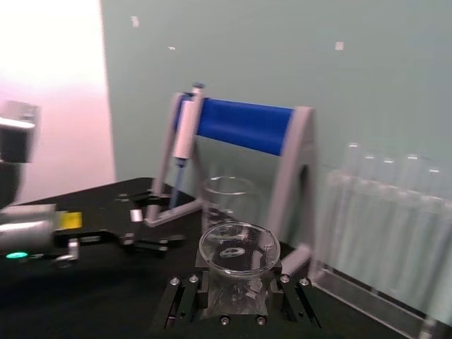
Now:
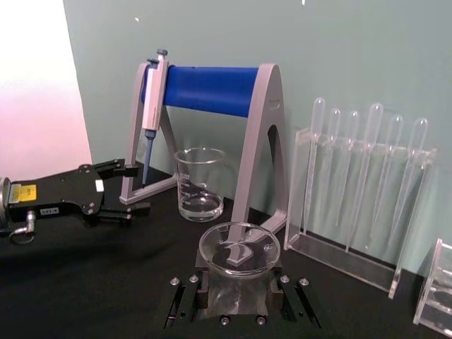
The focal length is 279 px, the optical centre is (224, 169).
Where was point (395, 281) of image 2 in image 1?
[426, 332]
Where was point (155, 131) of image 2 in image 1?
[185, 159]
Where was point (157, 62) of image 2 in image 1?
[193, 95]
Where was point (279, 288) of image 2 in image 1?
on the gripper
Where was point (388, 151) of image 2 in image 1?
[421, 199]
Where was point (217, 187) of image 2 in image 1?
[241, 214]
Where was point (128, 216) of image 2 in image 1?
[163, 248]
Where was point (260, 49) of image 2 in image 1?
[293, 87]
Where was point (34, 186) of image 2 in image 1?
[77, 213]
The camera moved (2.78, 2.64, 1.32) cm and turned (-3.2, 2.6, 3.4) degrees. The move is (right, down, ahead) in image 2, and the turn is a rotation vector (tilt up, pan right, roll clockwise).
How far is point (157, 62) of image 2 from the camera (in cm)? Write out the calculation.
In image 1: (193, 95)
Lens distortion: small
With the camera's turn undone = (193, 95) rotated by (3.2, -2.6, -3.4) degrees = (175, 80)
Disparity in x = 175 - 157 = 18 px
Pixels from centre = 175 - 224 = -49 px
Depth = (focal length * move right - pixels from centre * move ahead) / disparity = (279 * 2.78 - (-49) * 1.32) / 18 = (775.62 - (-64.68)) / 18 = 840.3 / 18 = 46.7 cm
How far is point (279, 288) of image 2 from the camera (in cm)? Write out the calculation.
In image 1: it moves with the camera, so can't triangulate
Estimated depth: about 13.9 cm
